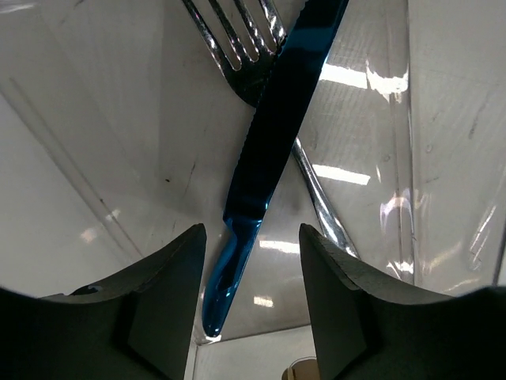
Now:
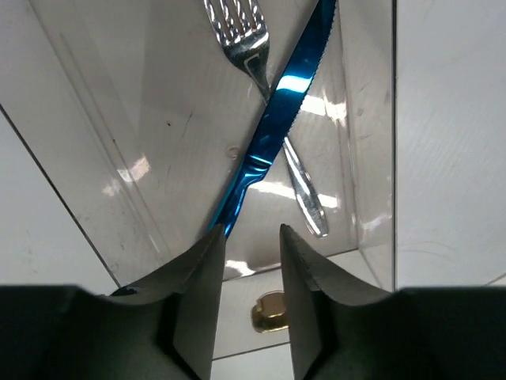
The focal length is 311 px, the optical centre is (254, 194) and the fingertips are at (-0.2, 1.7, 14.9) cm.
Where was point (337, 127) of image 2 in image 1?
[395, 170]
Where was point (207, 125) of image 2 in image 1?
[215, 177]
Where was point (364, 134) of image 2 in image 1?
[433, 175]
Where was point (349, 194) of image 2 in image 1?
[405, 249]
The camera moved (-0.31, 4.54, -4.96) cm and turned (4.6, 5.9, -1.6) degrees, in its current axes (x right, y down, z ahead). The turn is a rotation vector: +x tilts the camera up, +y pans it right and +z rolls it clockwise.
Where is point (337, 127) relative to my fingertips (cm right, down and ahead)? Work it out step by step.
In image 1: (395, 170)
Lens distortion: small
With the camera's turn undone = (395, 170) rotated by (-4.6, -5.9, 1.6) degrees = (358, 199)
Shift in y = 199 - 127 = 72 px
Pixels from centre = 199 - 194 = 5 px
Depth = (focal length · move down - pixels from centre · move ahead) / shift = (311 · 4.54 - 5 · (-4.96)) / 72 = (1411.94 - (-24.8)) / 72 = 1436.74 / 72 = 20.0 cm
Right of the camera = (x - centre x) · depth / focal length = (337 - 254) · 20.0 / 311 = 5.3 cm
Down from the camera = (y - centre y) · depth / focal length = (127 - 194) · 20.0 / 311 = -4.3 cm
From the fingertips = (right, down, depth) - fingertips = (5.3, -4.3, 20.0) - (-0.2, 1.7, 14.9) = (5.5, -6.0, 5.1) cm
Between the fingers? no
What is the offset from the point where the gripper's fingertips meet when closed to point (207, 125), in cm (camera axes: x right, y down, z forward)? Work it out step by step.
In image 1: (215, 177)
Lens distortion: small
With the camera's turn undone = (215, 177) rotated by (-4.6, -5.9, 1.6) degrees = (182, 200)
Shift in y = 200 - 125 = 75 px
Pixels from centre = 200 - 194 = 6 px
Depth = (focal length · move down - pixels from centre · move ahead) / shift = (311 · 4.54 - 6 · (-4.96)) / 75 = (1411.94 - (-29.76)) / 75 = 1441.7 / 75 = 19.2 cm
Right of the camera = (x - centre x) · depth / focal length = (207 - 254) · 19.2 / 311 = -2.9 cm
Down from the camera = (y - centre y) · depth / focal length = (125 - 194) · 19.2 / 311 = -4.3 cm
From the fingertips = (right, down, depth) - fingertips = (-2.9, -4.3, 19.2) - (-0.2, 1.7, 14.9) = (-2.7, -6.0, 4.3) cm
Between the fingers? no
